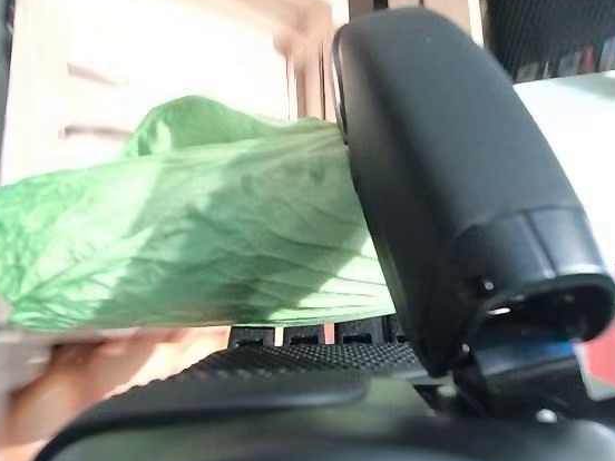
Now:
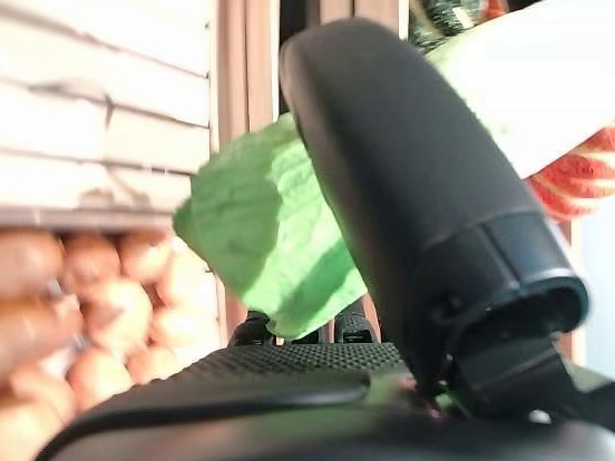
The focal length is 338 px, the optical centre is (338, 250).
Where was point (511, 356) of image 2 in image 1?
on the gripper
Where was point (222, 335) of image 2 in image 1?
hidden
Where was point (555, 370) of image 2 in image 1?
on the gripper
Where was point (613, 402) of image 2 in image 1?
on the gripper
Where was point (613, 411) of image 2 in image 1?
on the gripper
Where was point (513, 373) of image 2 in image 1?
on the gripper
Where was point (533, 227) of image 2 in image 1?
on the gripper
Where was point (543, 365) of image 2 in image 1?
on the gripper
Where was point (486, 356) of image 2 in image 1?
on the gripper
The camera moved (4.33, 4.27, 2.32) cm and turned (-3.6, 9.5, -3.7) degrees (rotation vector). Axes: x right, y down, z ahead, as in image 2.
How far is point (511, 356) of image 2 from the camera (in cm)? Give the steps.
Same point in image 1: it moves with the camera, so can't triangulate
Depth by eye ≈ 5.4 cm
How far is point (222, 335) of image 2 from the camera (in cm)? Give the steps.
Same point in image 1: hidden, so can't triangulate
Depth by eye ≈ 48.4 cm
